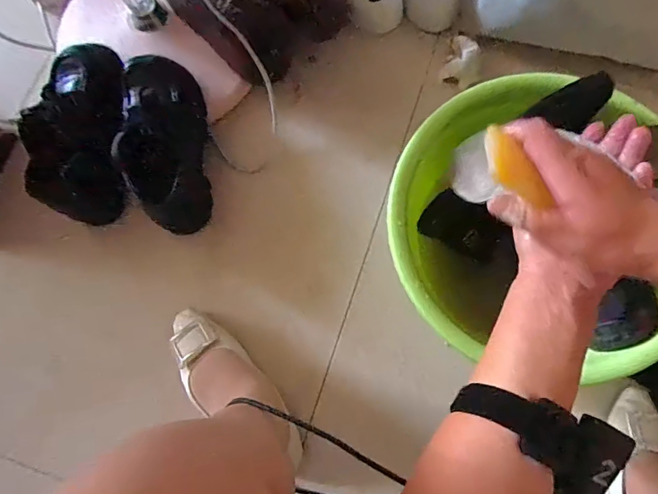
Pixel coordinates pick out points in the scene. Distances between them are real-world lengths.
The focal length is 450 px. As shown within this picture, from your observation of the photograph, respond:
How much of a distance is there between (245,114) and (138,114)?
0.488ft

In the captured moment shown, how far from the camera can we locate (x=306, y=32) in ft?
2.210

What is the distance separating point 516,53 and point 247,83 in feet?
1.408

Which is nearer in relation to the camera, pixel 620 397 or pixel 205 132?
pixel 620 397

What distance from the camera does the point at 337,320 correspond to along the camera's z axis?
0.641 meters

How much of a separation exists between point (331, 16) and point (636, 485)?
2.424 ft

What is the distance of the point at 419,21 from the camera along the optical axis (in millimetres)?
717

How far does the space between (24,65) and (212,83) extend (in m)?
0.412

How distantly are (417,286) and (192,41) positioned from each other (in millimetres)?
530

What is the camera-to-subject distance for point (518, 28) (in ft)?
2.059

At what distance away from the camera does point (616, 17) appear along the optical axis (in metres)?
0.577

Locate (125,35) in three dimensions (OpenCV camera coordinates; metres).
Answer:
(-0.312, -0.325, 0.713)

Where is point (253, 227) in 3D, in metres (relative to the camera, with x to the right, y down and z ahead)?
(-0.113, -0.030, 0.690)

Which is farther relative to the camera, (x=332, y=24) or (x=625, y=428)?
(x=332, y=24)

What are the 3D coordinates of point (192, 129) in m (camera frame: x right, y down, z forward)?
(-0.199, -0.174, 0.674)

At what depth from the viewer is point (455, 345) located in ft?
1.542

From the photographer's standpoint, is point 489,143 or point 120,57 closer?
point 489,143

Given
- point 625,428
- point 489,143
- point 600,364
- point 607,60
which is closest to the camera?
point 489,143

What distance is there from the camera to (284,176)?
0.689 metres

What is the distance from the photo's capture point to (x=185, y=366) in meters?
0.606

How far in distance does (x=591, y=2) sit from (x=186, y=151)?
1.918 ft

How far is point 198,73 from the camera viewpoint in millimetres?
709

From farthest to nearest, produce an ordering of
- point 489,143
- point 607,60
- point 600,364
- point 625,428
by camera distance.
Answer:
point 607,60, point 625,428, point 600,364, point 489,143
